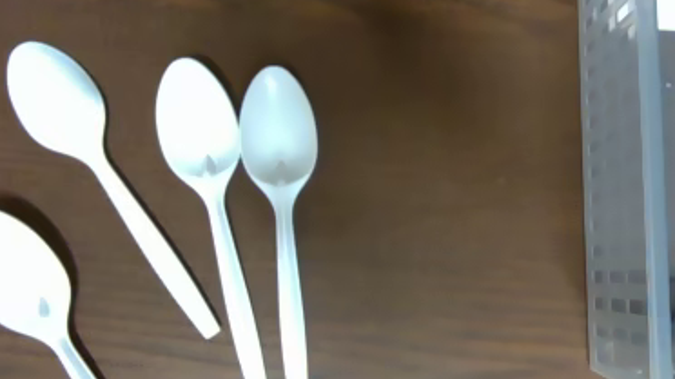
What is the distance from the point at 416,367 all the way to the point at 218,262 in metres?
0.111

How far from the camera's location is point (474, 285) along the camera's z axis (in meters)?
0.299

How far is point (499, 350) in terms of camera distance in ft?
0.964

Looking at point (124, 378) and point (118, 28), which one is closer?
point (124, 378)

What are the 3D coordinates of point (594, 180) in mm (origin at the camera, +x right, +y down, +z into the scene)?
(134, -5, 294)

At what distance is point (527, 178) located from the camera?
1.010 ft

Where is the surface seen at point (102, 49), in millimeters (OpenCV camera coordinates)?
(-114, -68, 314)

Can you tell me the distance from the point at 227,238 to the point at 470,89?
14.8 centimetres

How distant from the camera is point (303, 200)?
0.304m

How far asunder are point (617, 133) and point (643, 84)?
45 mm

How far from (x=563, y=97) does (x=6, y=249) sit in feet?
0.942

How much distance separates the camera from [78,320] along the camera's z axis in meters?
0.294

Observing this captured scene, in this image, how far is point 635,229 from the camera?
9.42 inches

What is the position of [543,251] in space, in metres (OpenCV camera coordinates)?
(0.110, 0.033, 0.302)

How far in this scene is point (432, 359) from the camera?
29.3cm

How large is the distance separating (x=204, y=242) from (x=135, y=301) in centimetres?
4.2

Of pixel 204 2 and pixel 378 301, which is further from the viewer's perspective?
pixel 204 2

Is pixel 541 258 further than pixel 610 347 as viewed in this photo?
Yes

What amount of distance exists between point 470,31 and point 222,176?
5.99 inches

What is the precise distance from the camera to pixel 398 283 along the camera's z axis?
0.299m

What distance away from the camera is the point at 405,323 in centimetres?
29.5
